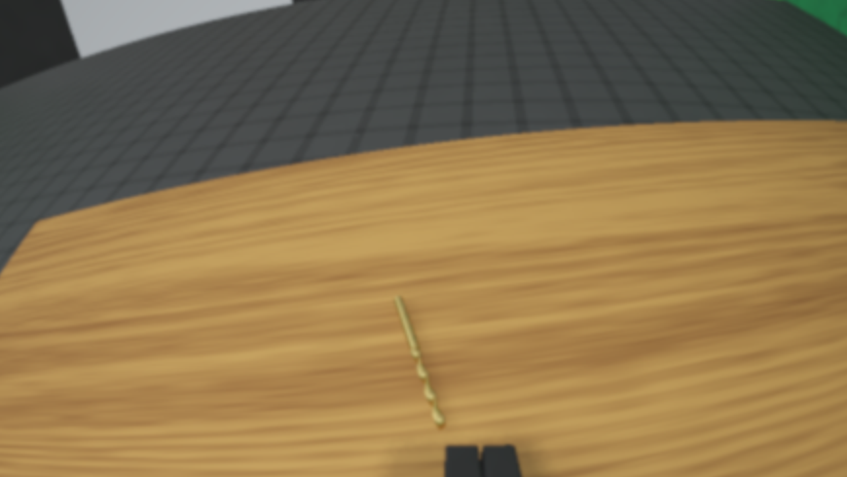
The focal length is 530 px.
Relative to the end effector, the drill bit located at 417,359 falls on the left.
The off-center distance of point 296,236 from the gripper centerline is 80 mm to the left.
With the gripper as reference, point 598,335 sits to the right.
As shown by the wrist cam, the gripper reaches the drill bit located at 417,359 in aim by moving up.
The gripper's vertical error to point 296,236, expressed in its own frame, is 44 mm up.
